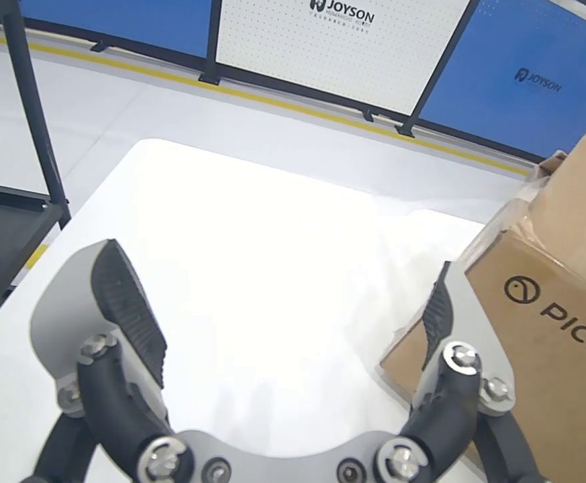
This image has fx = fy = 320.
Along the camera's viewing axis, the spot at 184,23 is 195.1 centimetres out.
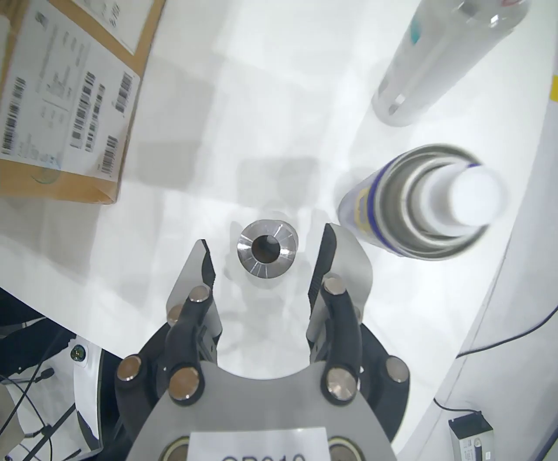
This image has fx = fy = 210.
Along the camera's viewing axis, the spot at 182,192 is 20.1 centimetres out.
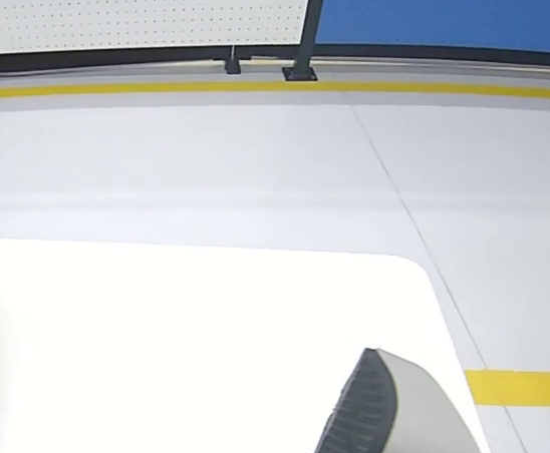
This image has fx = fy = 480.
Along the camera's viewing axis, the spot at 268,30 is 238.4 centimetres out.
